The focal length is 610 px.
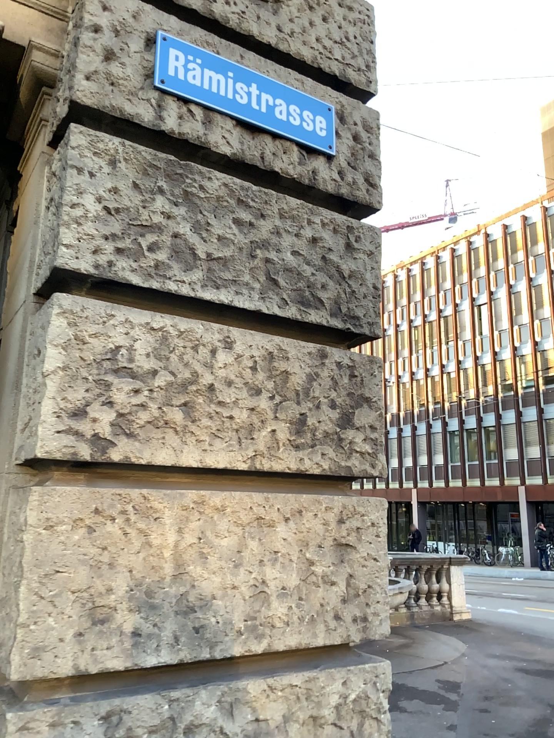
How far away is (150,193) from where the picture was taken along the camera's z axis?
6.02 ft

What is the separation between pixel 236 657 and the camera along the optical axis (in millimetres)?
1763

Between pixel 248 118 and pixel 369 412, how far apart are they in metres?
1.08

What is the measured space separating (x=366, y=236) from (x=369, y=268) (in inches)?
5.1

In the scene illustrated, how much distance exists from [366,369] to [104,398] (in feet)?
3.03

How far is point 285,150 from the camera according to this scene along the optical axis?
2.14m

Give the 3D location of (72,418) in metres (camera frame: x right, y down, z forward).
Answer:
(-0.53, 0.15, 1.58)

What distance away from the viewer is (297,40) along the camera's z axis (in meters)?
2.28

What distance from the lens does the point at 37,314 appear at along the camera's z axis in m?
1.83

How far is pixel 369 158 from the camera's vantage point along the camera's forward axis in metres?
2.32

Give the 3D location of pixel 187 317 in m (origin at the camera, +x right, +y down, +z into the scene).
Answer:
(-0.27, -0.13, 1.86)

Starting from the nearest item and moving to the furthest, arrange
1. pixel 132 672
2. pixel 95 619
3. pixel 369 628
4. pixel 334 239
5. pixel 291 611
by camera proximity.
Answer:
pixel 95 619, pixel 132 672, pixel 291 611, pixel 369 628, pixel 334 239

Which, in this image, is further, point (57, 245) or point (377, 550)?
point (377, 550)

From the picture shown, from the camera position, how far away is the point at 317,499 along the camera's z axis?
1.94 meters

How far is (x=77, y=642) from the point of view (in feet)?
4.83

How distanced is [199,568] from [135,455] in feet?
1.18

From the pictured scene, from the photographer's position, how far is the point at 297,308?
2.04 metres

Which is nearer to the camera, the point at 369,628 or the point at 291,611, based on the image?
the point at 291,611

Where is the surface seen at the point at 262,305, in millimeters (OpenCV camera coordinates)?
(-43, -180, 1979)

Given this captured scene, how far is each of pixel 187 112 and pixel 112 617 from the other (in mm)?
1501

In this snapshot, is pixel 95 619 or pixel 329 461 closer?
pixel 95 619

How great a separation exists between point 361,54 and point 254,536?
1883mm

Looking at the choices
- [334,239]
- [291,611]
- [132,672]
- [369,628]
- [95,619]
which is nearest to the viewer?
[95,619]
